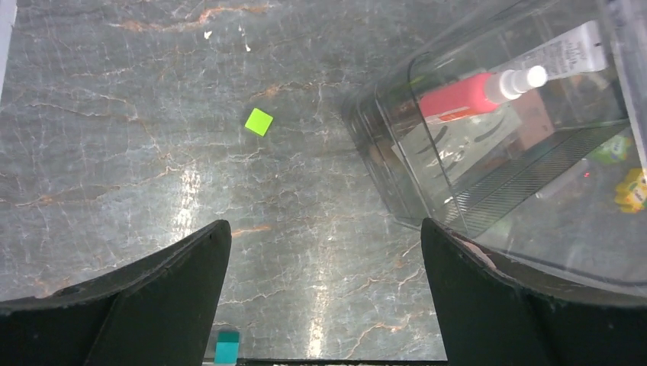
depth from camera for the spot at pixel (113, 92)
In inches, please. ~14.2 in
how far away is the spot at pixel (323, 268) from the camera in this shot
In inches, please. ~16.9 in
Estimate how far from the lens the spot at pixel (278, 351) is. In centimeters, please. ~41.6 cm
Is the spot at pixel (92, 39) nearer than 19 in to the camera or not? Yes
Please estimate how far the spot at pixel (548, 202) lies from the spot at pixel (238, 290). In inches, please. ~19.3 in
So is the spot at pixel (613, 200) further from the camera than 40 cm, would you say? Yes
